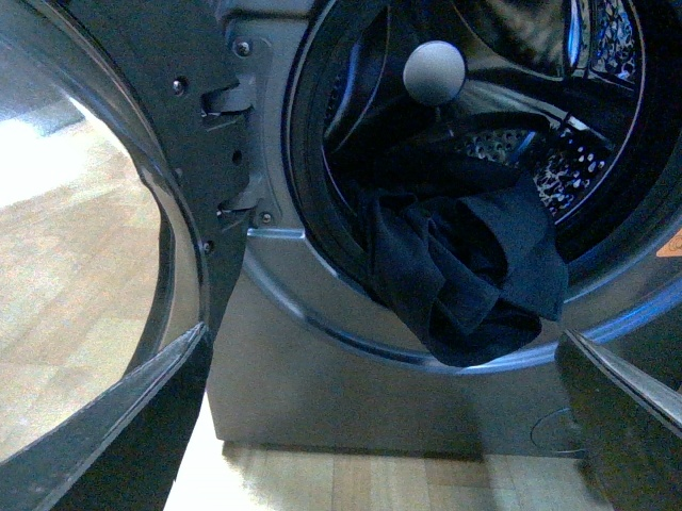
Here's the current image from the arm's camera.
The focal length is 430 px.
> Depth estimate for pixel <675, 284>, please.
around 43.1 centimetres
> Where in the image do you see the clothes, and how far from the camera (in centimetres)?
<469, 266>, 41.4 centimetres
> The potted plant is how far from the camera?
not in this picture
